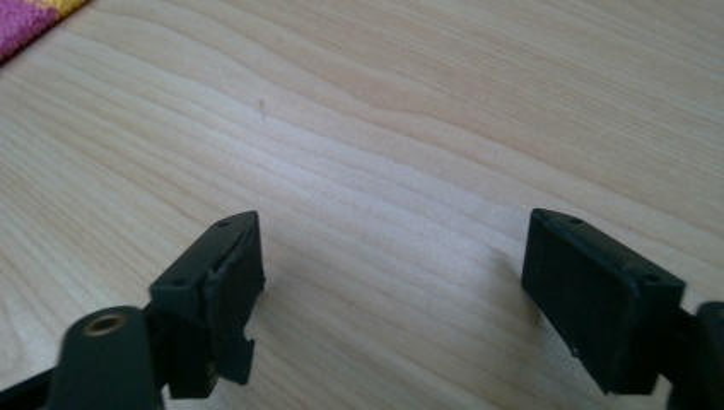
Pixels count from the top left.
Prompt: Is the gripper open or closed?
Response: It is open

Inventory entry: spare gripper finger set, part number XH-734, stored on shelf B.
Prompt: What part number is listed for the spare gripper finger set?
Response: The part number listed is XH-734.

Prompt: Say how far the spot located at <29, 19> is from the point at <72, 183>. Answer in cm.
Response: 8.6 centimeters.

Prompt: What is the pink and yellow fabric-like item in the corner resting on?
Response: On a wood-grain surface

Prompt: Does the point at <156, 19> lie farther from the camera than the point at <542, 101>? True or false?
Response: True.

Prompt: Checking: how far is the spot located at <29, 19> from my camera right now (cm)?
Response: 15.6 centimeters.

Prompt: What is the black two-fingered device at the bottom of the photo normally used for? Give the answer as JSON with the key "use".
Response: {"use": "gripping and picking up objects"}

